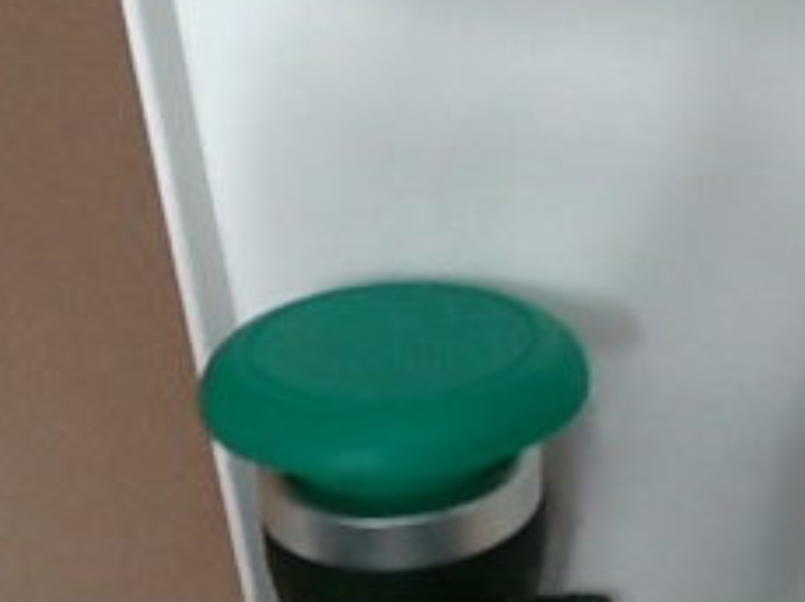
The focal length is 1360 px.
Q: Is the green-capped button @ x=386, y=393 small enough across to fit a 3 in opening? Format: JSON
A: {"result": true}
